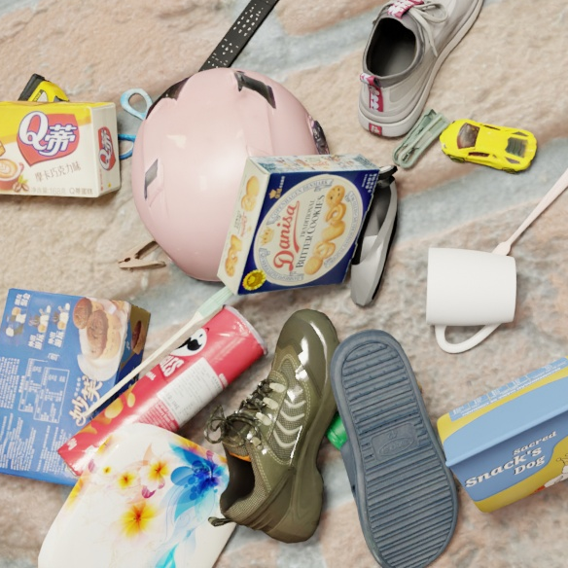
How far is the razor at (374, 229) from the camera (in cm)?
98.5
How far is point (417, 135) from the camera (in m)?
1.006
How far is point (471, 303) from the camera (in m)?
0.895
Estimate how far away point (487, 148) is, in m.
0.978
